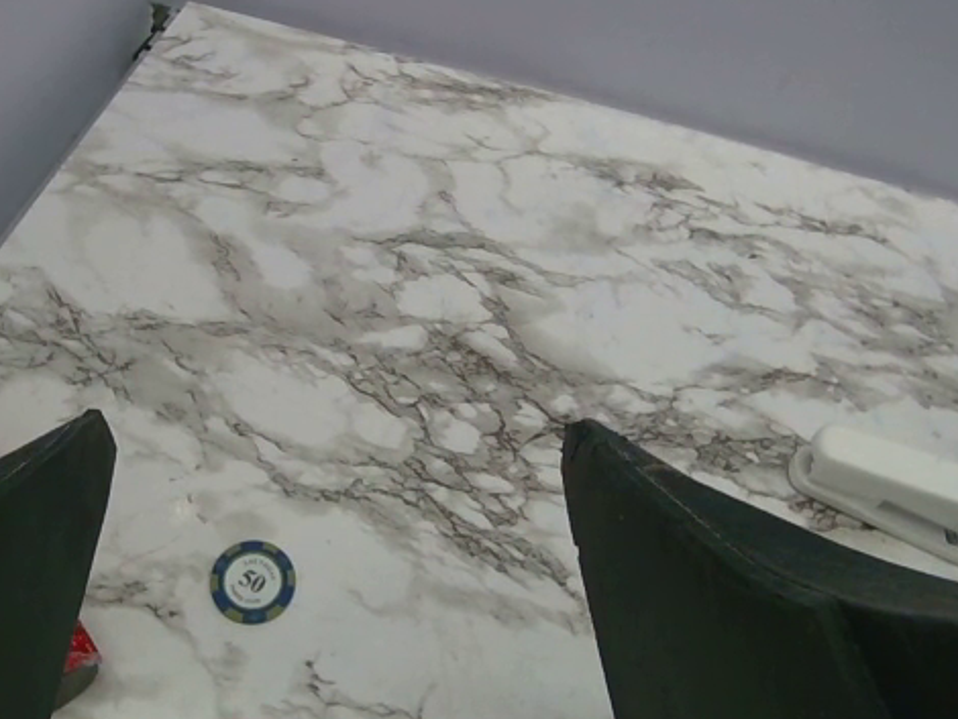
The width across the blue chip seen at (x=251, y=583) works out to 3.9cm.
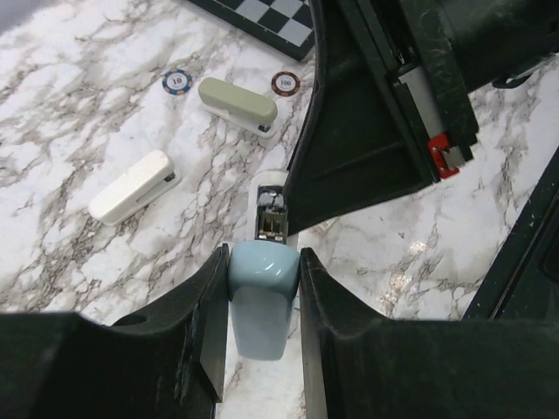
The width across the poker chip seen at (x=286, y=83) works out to 3.9cm.
